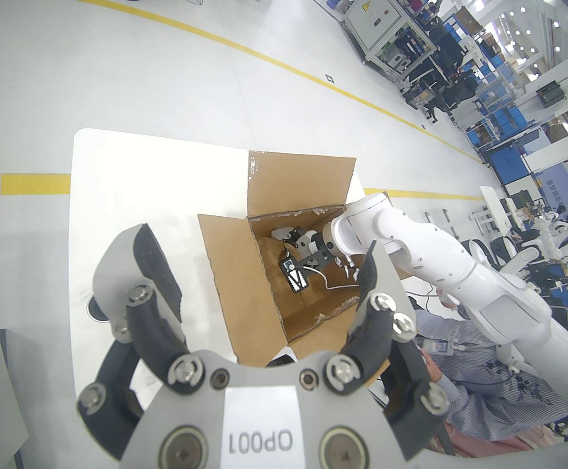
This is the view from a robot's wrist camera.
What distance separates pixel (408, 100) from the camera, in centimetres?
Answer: It's roughly 456.9 cm from the lens.
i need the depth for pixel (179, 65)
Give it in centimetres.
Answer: Looks like 150.6 cm.
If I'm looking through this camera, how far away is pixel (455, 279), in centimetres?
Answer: Pixel (455, 279) sits about 34.5 cm away.
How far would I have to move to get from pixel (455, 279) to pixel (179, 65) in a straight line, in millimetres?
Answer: It's about 2009 mm.
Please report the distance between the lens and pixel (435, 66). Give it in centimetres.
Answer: Roughly 405.6 cm from the viewpoint.
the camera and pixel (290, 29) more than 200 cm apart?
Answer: yes
